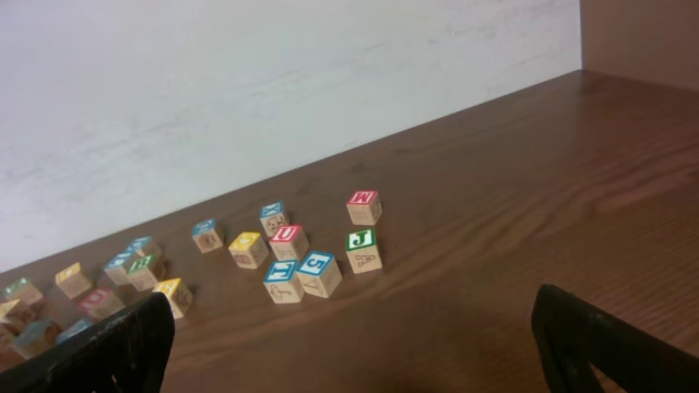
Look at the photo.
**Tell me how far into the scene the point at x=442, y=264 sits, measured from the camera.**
Roughly 0.334 meters.

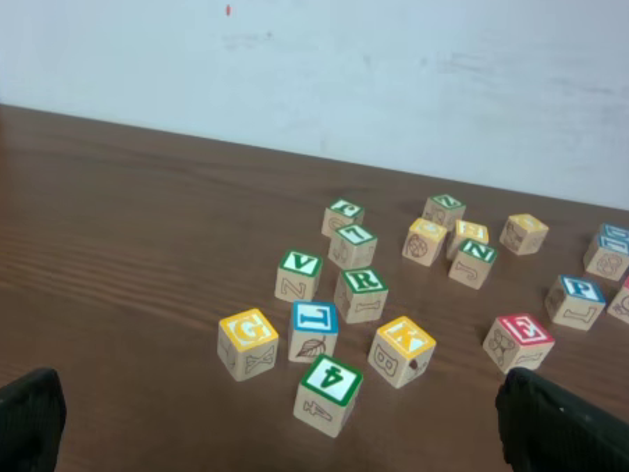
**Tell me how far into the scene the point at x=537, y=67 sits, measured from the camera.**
Roughly 0.541 meters.

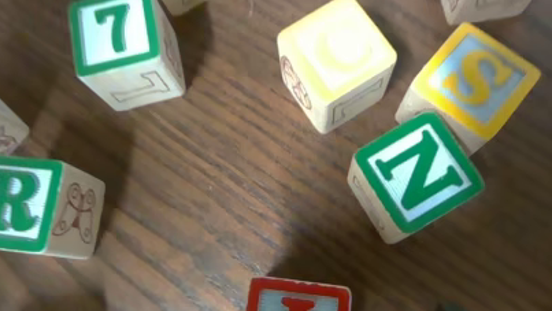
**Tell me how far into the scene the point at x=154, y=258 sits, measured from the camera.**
Roughly 0.162 meters.

